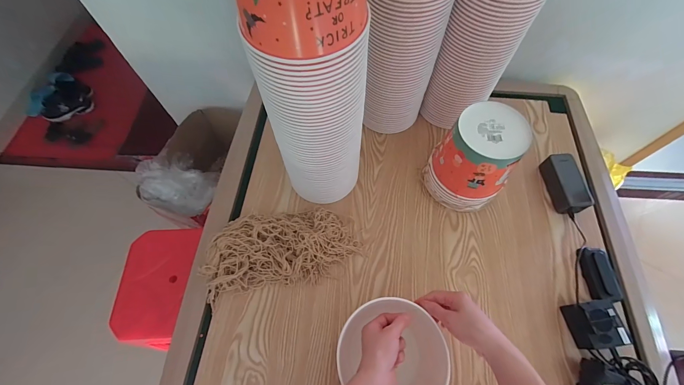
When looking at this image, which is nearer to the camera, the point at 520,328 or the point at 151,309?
the point at 520,328

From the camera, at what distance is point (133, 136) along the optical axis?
166.9 centimetres

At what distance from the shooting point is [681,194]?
1.56 meters

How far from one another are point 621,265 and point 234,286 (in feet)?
2.62

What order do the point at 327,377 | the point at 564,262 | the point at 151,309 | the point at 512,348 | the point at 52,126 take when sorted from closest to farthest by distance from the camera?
the point at 512,348 → the point at 327,377 → the point at 564,262 → the point at 151,309 → the point at 52,126

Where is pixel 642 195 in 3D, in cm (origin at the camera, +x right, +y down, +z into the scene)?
(160.8, 1.7, 158.7)

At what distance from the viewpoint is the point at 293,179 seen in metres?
0.65

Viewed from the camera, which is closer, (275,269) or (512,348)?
(512,348)

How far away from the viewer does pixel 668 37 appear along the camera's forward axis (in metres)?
1.00

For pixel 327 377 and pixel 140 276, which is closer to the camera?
pixel 327 377

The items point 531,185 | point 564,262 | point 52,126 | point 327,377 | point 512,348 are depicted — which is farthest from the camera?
point 52,126

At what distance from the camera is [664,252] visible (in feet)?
5.36

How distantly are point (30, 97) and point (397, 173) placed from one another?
7.583ft

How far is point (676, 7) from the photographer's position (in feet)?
3.14

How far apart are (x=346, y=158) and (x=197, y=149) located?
0.80 m

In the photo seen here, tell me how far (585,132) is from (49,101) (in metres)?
2.56

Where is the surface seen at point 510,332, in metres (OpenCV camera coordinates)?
(0.324, 0.268, 0.569)

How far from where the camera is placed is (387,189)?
0.70 meters

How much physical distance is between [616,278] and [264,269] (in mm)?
711

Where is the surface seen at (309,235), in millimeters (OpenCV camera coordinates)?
(-63, 83, 574)

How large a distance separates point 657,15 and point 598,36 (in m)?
0.18

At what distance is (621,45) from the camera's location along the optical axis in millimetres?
1125

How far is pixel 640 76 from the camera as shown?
43.75 inches
